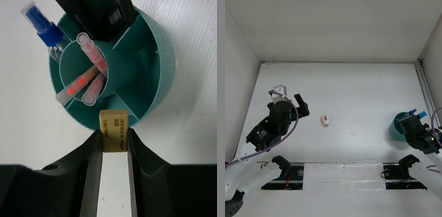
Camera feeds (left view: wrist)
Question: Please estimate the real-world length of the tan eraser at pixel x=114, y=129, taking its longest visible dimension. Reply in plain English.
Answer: 3.5 centimeters.

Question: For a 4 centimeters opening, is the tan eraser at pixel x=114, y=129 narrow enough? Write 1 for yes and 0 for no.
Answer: 1

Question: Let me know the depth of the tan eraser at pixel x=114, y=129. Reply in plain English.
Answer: 13.9 centimeters.

